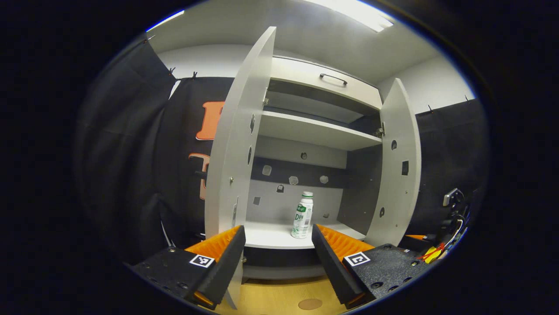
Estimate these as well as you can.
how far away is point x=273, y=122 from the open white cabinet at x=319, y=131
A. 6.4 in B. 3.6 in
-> A.
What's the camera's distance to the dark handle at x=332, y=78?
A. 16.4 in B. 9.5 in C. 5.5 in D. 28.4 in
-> A.
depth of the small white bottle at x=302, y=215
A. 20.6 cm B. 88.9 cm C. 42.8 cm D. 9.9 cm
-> C.
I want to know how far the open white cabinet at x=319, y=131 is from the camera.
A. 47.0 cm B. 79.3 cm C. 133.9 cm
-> A.
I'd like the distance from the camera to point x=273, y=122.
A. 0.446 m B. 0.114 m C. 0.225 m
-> A.
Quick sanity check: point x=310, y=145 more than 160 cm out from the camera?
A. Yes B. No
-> B.
